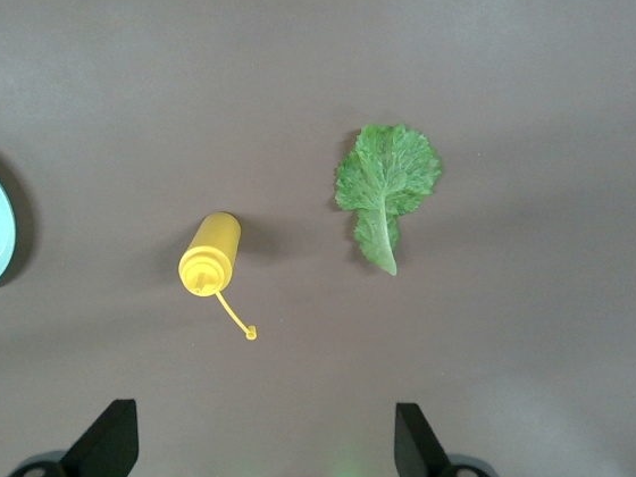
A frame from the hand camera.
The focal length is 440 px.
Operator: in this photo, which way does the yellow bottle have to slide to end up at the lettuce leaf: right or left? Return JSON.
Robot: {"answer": "right"}
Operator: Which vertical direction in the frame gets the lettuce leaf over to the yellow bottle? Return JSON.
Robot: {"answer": "down"}
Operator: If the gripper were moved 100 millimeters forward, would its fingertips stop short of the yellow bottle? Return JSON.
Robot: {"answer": true}
